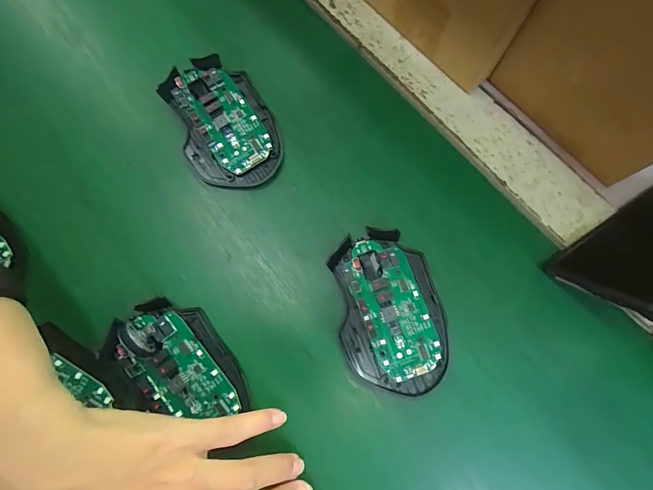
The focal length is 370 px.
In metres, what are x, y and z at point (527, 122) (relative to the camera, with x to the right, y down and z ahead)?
(0.159, -0.097, 0.291)

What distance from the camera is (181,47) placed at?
13.04 inches

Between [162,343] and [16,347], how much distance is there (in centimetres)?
8.0

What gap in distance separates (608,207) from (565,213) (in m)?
0.03

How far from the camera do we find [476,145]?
11.33 inches

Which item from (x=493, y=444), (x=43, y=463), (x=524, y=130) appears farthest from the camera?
(x=524, y=130)

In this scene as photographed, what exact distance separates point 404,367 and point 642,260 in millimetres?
197

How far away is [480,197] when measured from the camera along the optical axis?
304mm

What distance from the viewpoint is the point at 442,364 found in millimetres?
252

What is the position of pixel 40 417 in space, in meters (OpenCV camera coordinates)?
(-0.139, 0.084, 0.179)

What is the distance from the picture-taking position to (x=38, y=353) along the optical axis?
0.645ft

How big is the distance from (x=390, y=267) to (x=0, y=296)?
0.23 m

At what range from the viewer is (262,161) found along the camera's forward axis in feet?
0.94

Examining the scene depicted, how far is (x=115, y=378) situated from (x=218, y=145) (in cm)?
18.4

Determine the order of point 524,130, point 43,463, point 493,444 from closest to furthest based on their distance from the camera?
point 43,463, point 493,444, point 524,130

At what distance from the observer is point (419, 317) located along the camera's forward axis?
25.4cm

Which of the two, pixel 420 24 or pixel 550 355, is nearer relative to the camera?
pixel 550 355

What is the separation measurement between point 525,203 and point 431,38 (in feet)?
0.49

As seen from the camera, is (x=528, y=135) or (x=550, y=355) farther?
(x=528, y=135)

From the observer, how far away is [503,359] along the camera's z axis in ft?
0.87

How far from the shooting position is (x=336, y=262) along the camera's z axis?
26.6cm

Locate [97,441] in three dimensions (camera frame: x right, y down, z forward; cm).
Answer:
(-11.3, 9.7, 18.2)

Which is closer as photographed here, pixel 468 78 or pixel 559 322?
pixel 559 322
